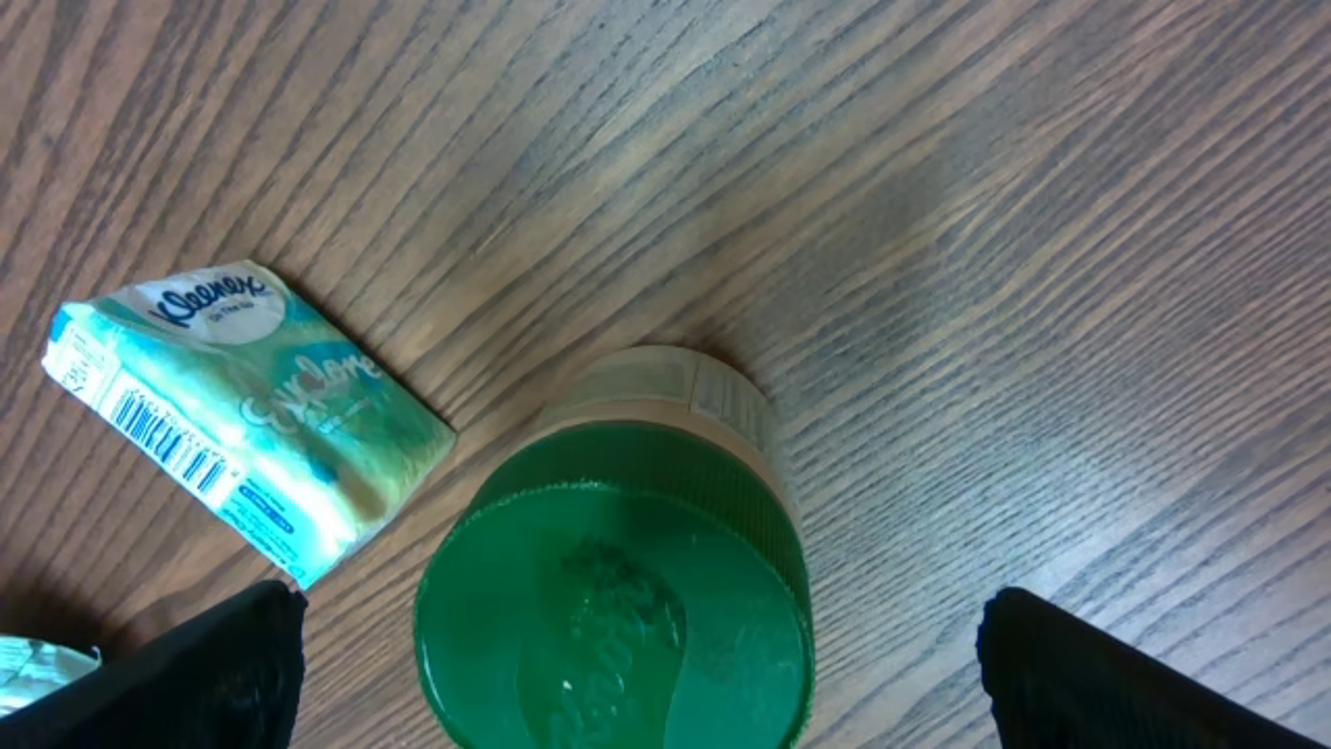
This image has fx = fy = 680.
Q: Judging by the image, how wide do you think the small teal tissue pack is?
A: 5.2 cm
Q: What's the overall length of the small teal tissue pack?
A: 7.6 cm
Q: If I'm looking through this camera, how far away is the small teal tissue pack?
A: 14.5 cm
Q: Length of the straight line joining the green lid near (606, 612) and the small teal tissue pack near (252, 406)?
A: 9.6 cm
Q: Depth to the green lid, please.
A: 10.1 cm
